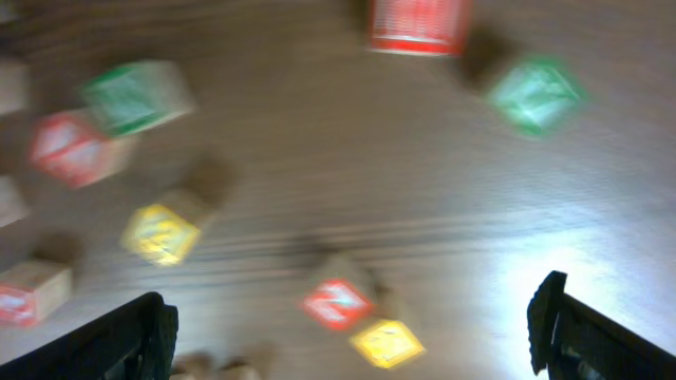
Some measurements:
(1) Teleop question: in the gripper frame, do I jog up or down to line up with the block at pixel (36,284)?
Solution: Down
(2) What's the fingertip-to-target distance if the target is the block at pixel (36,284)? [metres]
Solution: 0.236 meters
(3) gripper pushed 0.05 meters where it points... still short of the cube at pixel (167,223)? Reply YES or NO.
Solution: YES
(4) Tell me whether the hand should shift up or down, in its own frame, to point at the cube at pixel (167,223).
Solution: Down
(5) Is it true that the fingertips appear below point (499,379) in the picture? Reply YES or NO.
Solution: NO
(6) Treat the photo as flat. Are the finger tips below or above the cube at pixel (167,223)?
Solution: Below
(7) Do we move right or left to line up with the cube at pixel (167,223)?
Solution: Left
